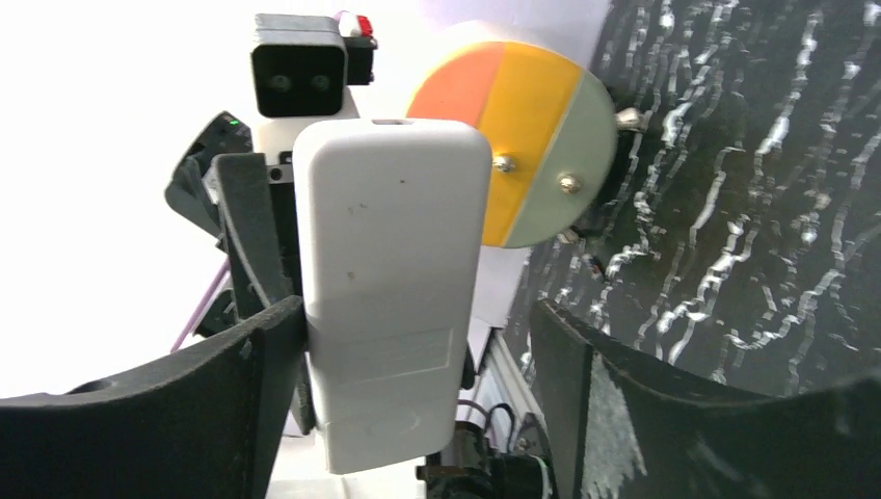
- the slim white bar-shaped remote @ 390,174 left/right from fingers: Left: 0.2 inches.
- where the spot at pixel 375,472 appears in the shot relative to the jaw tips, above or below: Below.
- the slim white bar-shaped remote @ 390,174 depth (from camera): 4.7 inches.
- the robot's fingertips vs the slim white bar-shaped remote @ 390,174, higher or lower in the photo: Lower.
